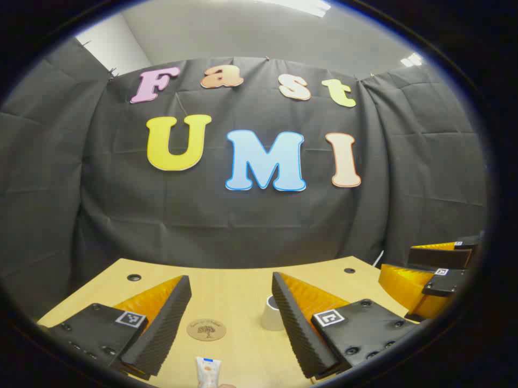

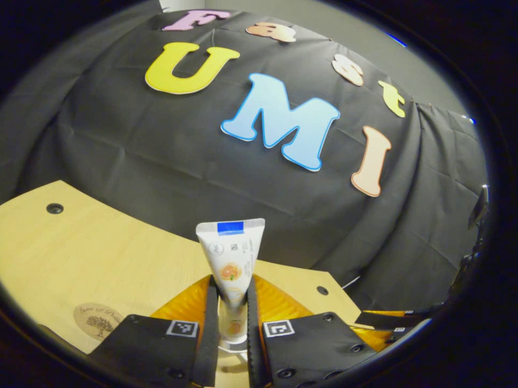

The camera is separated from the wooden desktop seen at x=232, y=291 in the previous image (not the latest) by 50.7 cm.
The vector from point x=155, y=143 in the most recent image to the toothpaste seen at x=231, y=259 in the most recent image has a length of 63.7 cm.
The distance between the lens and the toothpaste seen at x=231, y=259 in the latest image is 9.7 cm.
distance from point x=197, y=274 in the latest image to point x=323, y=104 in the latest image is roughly 84.5 cm
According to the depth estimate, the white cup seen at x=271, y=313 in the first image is 31.2 cm from the camera.
